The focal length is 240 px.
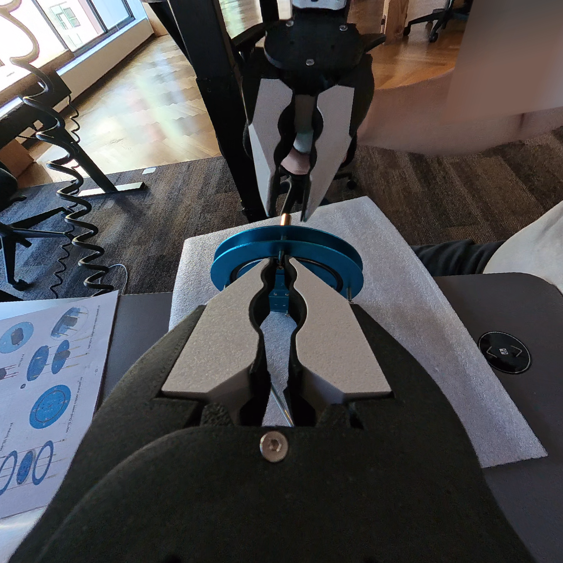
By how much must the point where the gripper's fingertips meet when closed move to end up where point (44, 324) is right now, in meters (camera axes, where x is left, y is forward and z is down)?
(0.296, 0.143, 0.068)

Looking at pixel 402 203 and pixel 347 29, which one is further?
pixel 402 203

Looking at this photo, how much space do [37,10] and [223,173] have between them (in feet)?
13.829

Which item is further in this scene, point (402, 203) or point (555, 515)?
point (402, 203)

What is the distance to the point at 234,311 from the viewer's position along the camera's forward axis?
92 millimetres

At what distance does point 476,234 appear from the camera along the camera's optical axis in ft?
3.538

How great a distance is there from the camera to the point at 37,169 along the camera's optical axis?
2.376 meters

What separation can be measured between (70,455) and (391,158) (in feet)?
5.872

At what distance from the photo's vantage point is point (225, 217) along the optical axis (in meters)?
1.457

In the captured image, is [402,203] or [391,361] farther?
[402,203]

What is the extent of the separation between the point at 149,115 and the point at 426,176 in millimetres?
2941

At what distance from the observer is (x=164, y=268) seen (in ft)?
4.312

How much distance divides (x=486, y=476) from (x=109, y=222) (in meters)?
2.070

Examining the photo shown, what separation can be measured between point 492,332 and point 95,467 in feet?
0.878

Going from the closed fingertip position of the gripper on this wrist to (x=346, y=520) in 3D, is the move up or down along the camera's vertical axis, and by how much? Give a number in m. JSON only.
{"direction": "down", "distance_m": 0.055}

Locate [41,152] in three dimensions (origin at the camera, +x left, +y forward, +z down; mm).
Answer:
(2673, 2627, -1440)

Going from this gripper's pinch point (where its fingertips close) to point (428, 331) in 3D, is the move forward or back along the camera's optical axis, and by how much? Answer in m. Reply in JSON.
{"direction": "forward", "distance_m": 0.057}

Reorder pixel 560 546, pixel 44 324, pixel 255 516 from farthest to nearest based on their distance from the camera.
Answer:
pixel 44 324, pixel 560 546, pixel 255 516

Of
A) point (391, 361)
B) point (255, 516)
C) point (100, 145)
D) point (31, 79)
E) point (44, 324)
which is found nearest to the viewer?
point (255, 516)

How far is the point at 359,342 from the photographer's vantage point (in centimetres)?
7.9

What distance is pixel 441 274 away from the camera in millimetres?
396

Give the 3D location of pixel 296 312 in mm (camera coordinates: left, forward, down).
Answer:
(-7, 104, 14)

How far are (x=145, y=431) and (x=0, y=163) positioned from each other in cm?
218.8

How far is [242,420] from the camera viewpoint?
0.194 m

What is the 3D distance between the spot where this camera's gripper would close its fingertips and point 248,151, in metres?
0.098

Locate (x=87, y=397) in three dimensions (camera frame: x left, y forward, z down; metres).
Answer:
(0.194, 0.237, 0.116)

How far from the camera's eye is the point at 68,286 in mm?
1372
